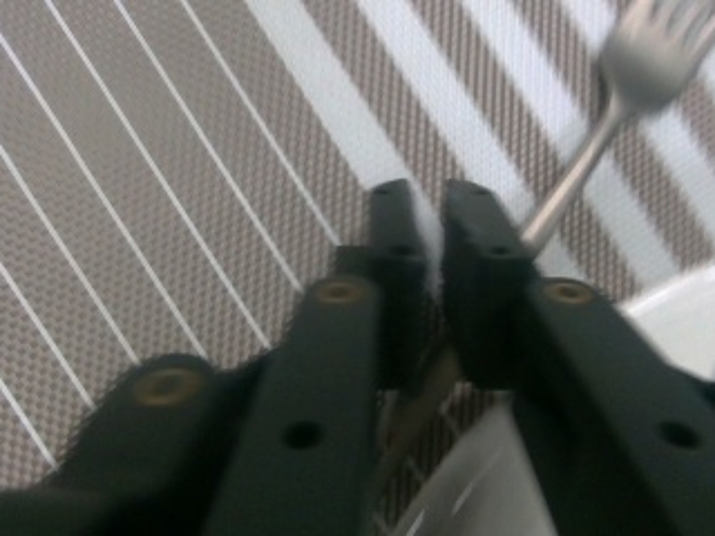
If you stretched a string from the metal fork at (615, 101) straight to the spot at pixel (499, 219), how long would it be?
2.2 inches.
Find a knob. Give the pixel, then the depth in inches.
Knob not visible.
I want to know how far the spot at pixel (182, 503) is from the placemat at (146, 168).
3.2 inches.
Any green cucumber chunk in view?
Nope.
